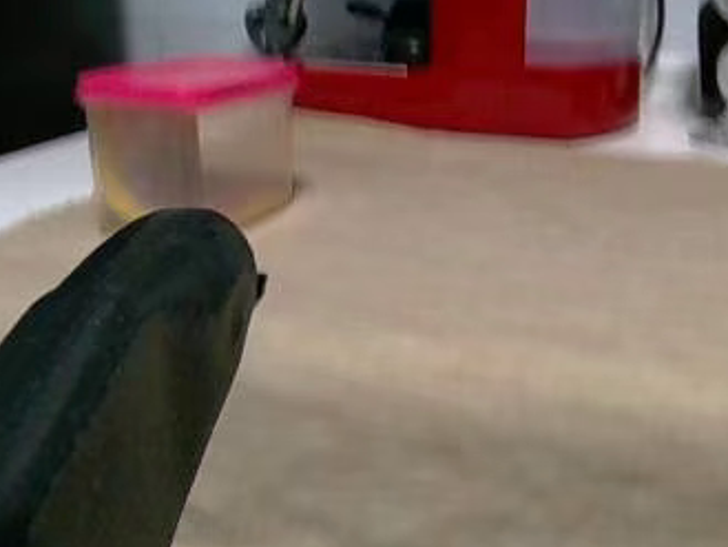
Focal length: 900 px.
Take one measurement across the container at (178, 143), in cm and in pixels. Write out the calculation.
Actual size ≈ 9.0 cm
Opposite edges: (91, 146), (294, 140)
Apparent size = √((294 − 91)² + (146 − 140)²) = 203 px
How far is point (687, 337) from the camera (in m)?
0.293
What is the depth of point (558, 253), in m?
0.371
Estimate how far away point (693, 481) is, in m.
0.253
